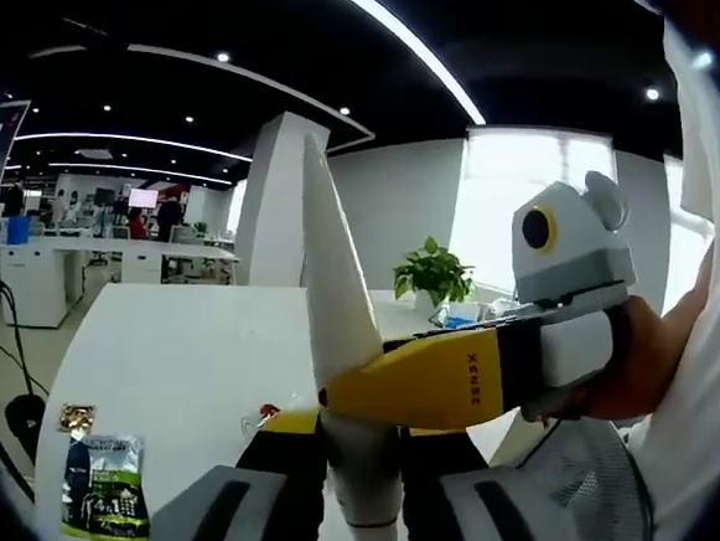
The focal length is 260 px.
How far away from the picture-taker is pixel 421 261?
1.221 m

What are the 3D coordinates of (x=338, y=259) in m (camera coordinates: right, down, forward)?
(-0.007, -0.004, 0.087)

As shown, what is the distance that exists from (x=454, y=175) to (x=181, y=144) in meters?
4.476

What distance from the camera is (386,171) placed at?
3.209 meters

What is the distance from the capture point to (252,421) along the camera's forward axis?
304mm

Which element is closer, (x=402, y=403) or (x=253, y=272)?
(x=402, y=403)

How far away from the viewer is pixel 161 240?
10.364 feet

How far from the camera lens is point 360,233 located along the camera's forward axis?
11.010ft

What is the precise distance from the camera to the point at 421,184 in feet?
9.468

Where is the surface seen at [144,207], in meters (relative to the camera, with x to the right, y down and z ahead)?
(-3.805, -1.182, 3.371)

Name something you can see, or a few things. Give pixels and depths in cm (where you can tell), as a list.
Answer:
- potted plant [434,274]: 116.4 cm
- small gold packet [74,416]
- green sachet [105,500]

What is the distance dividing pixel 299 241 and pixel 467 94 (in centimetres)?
246.6

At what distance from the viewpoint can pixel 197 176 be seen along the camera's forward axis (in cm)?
484.3

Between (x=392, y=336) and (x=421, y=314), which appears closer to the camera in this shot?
(x=392, y=336)

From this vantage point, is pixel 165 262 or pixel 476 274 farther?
pixel 165 262

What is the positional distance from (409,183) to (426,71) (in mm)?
1371

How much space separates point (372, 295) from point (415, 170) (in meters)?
2.038

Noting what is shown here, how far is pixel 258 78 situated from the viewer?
1990 mm
